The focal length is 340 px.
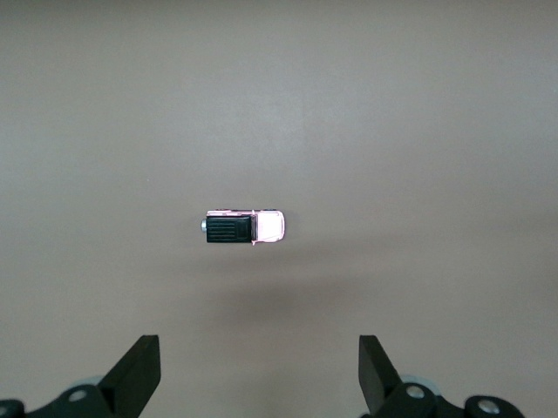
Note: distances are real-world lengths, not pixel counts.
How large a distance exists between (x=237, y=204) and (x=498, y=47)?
49.1 centimetres

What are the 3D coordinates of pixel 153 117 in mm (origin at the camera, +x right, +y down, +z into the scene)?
(-210, -156, 549)

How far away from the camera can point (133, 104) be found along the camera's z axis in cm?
54.6

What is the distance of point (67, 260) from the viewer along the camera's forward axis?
22.77 inches

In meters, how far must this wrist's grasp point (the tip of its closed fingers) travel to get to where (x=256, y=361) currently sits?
0.486

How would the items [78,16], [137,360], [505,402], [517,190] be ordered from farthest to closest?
1. [517,190]
2. [78,16]
3. [137,360]
4. [505,402]

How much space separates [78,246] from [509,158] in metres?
0.743

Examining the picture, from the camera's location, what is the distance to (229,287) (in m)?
0.587

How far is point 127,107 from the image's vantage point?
0.546m

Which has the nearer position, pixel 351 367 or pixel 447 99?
pixel 447 99

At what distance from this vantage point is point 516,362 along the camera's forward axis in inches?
23.83

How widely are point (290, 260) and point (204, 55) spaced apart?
0.365m

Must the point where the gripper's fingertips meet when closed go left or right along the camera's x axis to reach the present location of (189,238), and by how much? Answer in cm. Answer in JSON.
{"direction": "left", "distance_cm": 14.6}

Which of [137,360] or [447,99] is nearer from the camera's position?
[137,360]

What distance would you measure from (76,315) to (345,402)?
50.9cm

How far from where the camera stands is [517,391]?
612 millimetres

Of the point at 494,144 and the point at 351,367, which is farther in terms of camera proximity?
the point at 351,367

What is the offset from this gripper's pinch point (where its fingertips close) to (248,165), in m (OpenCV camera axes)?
(-0.044, -0.141, 0.396)

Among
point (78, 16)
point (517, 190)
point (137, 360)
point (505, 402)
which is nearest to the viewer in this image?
point (505, 402)

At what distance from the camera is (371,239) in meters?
0.576

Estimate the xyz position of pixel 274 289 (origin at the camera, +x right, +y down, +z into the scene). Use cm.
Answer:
(-1.3, 13.3, 58.7)

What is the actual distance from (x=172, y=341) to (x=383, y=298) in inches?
15.00

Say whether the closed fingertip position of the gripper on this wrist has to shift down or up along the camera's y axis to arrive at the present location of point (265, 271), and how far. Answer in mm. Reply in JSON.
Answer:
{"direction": "down", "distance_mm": 39}

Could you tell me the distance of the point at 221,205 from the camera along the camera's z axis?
569 millimetres

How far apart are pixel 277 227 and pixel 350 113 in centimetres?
22.0

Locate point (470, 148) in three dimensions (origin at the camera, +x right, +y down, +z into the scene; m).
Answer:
(0.313, -0.107, 0.557)

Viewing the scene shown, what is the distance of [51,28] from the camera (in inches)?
20.87
